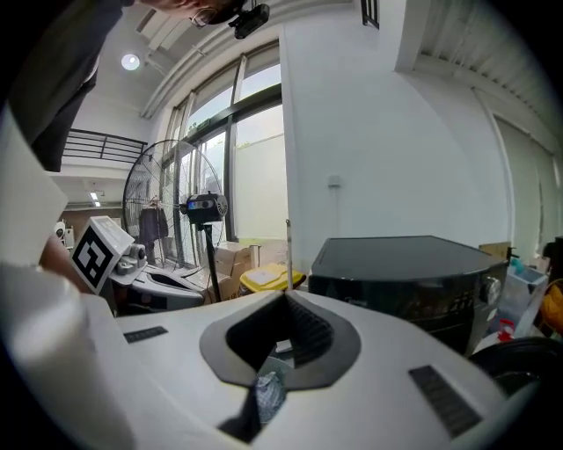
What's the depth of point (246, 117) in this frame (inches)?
Depth: 62.9 inches.

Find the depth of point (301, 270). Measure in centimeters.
That's 107.0 centimeters.

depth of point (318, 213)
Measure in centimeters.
99.5 centimeters, roughly.

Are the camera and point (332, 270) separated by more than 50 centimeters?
no

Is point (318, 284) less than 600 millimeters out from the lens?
yes

